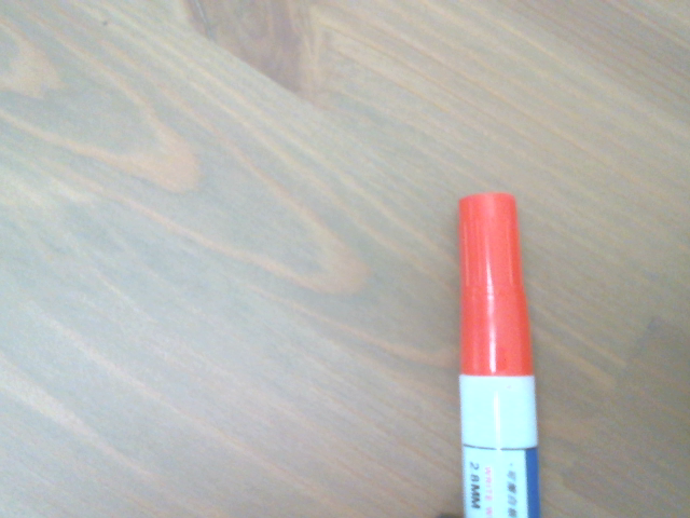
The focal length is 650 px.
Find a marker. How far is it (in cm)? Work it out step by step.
Position in the image: (497, 375)
Opposite edges: (461, 357), (530, 354)
Size in pixels = sqrt((530 - 461)^2 + (357 - 354)^2) = 69 px
Actual size: about 1.4 cm
Distance from the camera = focal length * actual size / size in pixels = 650 * 1.4 / 69 = 13.2 cm
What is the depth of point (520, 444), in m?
0.133
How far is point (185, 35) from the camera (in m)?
0.156
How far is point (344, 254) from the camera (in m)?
0.153
